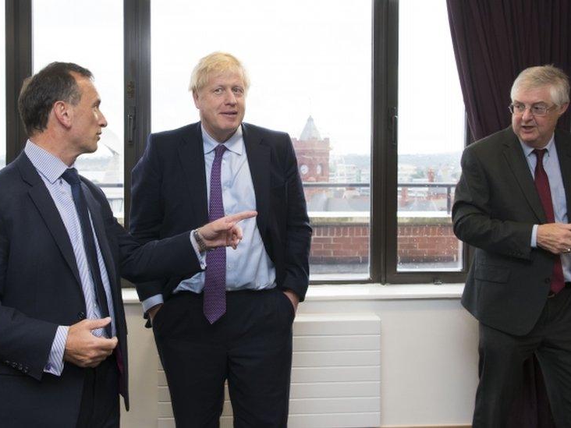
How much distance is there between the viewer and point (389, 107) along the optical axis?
10.4ft

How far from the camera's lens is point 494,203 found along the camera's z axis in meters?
2.36

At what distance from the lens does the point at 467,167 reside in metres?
2.41

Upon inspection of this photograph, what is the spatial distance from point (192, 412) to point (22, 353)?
0.84 m

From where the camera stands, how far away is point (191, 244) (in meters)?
1.81

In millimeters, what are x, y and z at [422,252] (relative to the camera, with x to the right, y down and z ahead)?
(718, 204, 3264)

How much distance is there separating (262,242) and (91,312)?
2.39 ft

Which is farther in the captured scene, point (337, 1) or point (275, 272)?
point (337, 1)

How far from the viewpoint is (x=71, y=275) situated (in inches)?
60.1

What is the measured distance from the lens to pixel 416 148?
3.22 meters

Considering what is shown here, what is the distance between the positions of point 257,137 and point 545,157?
3.68 ft

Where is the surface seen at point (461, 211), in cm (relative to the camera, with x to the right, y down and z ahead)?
(67, -1, 238)

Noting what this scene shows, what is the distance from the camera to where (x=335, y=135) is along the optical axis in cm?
321

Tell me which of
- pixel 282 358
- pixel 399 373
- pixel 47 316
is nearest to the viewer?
pixel 47 316

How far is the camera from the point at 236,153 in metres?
2.18

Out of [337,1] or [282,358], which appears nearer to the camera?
[282,358]

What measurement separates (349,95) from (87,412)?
6.92 feet

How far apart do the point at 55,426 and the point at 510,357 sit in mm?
1614

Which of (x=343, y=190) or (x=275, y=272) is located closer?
(x=275, y=272)

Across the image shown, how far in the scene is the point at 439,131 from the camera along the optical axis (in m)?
3.22

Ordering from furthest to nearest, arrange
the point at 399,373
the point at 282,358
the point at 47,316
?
the point at 399,373 → the point at 282,358 → the point at 47,316

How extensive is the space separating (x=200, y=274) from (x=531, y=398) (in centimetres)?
176

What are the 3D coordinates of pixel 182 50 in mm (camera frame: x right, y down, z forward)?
(-511, -811, 3125)
